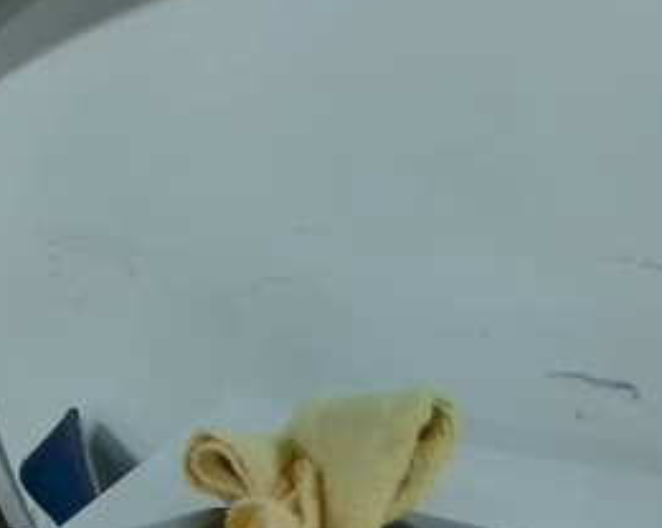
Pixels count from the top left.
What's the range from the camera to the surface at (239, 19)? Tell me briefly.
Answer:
Maybe 34.4 centimetres.
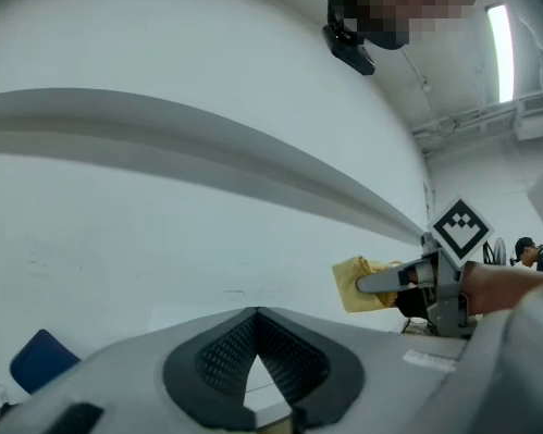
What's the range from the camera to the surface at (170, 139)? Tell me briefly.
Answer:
Maybe 47.5 centimetres.
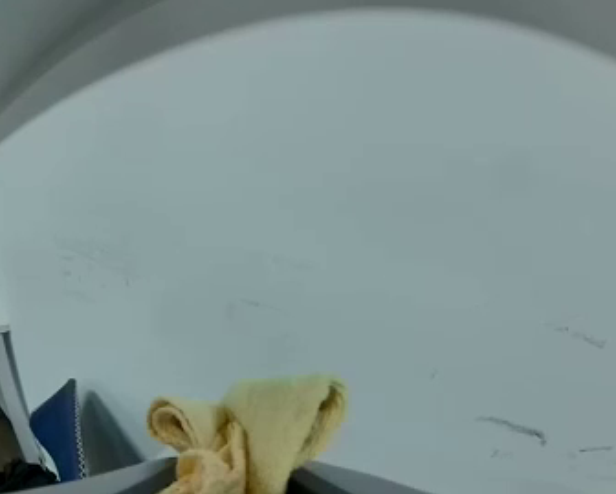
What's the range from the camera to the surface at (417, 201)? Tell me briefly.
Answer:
Maybe 24.2 centimetres.
